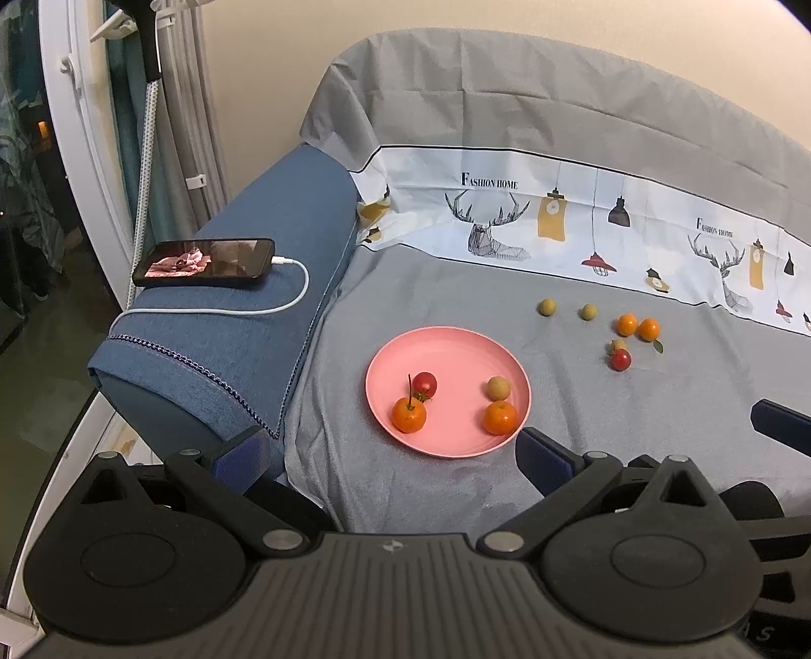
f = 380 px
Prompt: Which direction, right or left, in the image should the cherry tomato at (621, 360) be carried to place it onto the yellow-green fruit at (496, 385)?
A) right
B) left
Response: B) left

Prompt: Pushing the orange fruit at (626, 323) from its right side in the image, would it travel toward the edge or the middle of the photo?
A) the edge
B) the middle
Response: B) the middle

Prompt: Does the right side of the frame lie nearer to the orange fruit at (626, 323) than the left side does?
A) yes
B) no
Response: A) yes

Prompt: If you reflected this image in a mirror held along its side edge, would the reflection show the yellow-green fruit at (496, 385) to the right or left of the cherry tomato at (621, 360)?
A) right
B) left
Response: A) right

